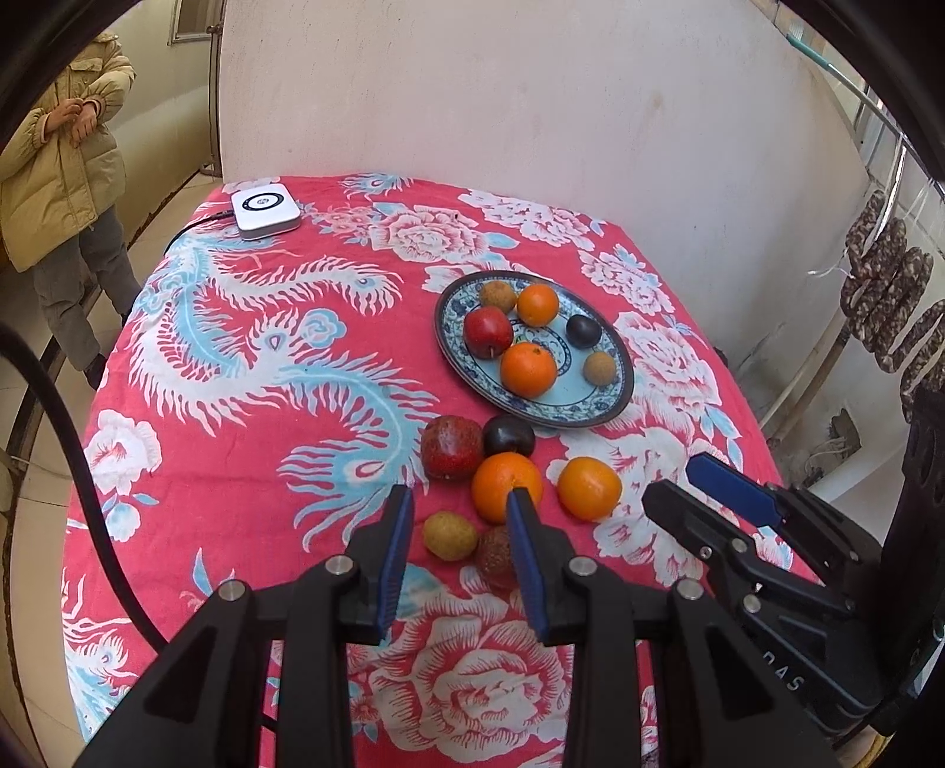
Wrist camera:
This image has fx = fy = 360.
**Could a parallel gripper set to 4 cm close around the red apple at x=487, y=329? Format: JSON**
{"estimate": true}

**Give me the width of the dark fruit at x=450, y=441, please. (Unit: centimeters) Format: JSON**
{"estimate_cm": 2.9}

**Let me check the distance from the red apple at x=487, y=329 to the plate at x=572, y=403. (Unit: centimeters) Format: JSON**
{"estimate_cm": 7.3}

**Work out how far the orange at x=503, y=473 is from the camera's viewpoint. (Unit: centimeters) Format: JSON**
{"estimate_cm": 16.0}

